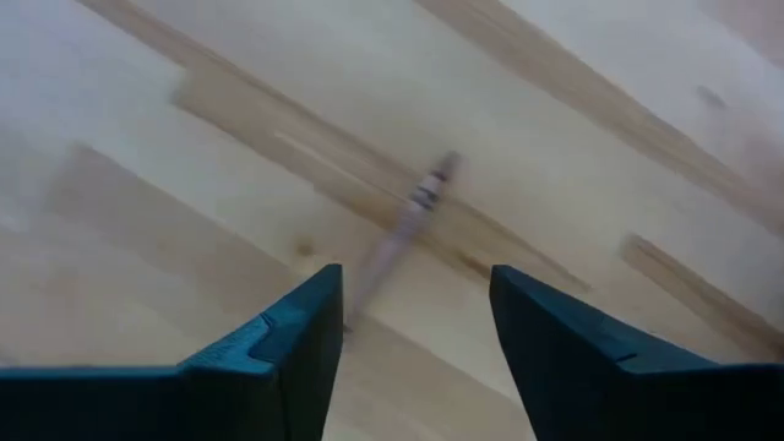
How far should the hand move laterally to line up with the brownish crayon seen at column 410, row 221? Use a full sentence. Compared with the fingertips, the brownish crayon seen at column 410, row 221 sits off to the side by 2 millimeters to the left.
